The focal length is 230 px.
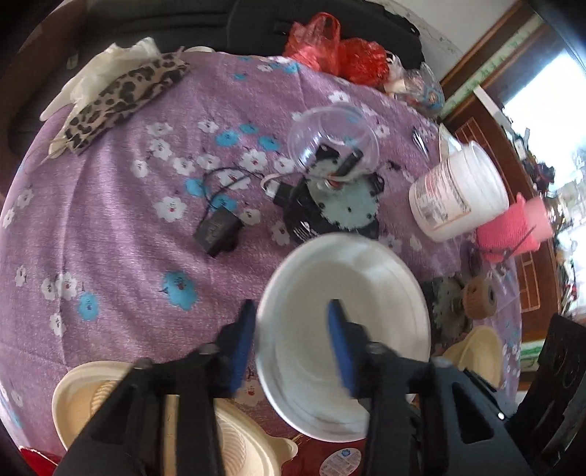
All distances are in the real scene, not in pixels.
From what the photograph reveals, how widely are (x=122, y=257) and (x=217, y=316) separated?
86 mm

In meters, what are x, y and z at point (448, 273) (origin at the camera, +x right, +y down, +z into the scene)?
(0.194, 0.033, 0.229)

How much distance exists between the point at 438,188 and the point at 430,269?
0.089 metres

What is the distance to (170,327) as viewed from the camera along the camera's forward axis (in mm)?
132

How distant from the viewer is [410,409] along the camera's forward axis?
45 mm

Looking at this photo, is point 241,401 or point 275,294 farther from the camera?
point 241,401

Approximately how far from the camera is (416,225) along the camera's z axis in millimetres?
231

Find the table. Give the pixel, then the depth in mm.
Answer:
(109,219), 136 mm

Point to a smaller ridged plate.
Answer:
(238,450)

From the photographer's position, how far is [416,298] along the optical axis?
147 millimetres

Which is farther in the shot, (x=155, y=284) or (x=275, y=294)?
(x=155, y=284)

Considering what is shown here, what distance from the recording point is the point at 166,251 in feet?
0.482

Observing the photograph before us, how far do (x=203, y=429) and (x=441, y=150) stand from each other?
45.1cm

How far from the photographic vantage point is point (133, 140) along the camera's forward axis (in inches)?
6.28

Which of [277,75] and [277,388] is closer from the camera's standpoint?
[277,388]

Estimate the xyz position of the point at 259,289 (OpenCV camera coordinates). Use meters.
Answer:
(-0.024, 0.031, 0.160)

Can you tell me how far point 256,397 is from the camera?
0.440 feet

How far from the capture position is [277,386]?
0.094 m

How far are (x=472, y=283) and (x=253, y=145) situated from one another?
228mm
